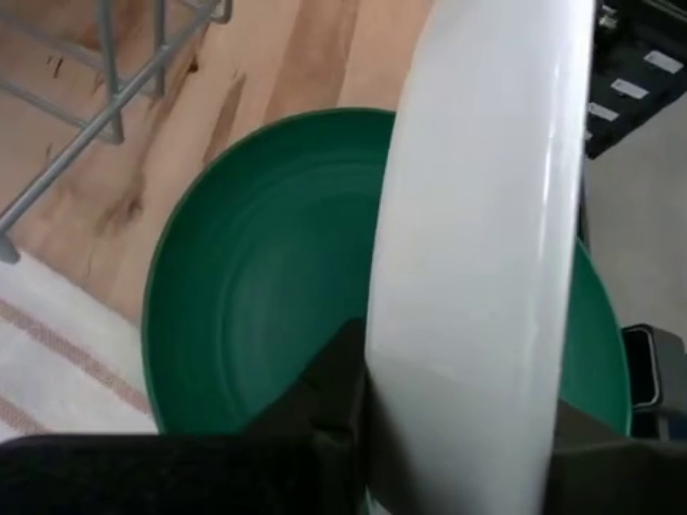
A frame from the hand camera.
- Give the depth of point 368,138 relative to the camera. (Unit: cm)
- 27.1 cm.
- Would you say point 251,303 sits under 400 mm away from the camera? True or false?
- True.
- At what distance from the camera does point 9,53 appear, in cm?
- 25.4 cm.
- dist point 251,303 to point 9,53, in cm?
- 19.7 cm.
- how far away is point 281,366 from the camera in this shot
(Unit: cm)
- 21.7 cm.
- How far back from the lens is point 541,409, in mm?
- 62 mm.
